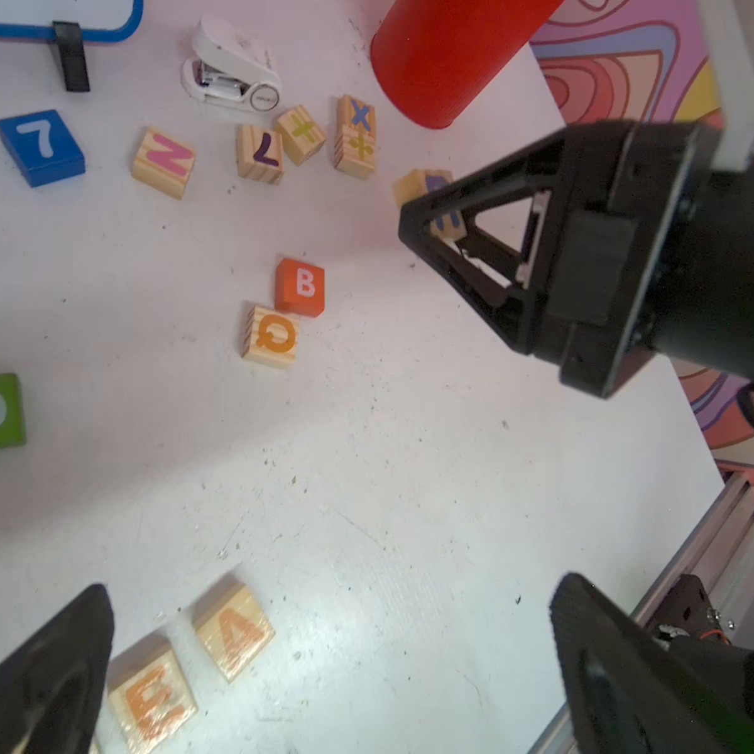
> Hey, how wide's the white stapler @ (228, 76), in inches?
Somewhere near 2.2 inches.
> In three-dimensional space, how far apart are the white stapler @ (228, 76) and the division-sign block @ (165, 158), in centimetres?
Roughly 8.1 centimetres in a straight line.
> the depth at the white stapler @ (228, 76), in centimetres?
28.6 centimetres.
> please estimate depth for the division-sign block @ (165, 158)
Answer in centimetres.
Roughly 25.3 centimetres.
